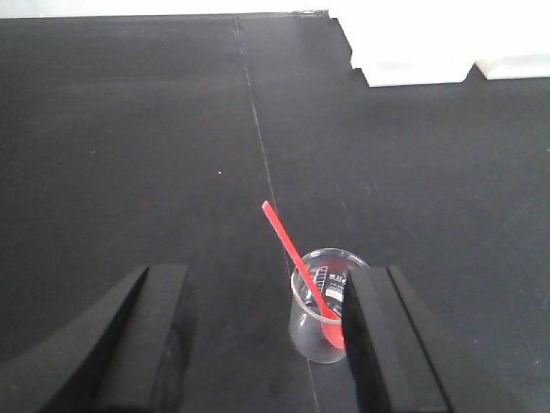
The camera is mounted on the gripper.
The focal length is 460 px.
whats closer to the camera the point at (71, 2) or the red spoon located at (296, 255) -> The red spoon located at (296, 255).
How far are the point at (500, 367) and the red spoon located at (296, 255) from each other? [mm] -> ~187 millimetres.
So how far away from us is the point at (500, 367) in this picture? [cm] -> ~36.5 centimetres.
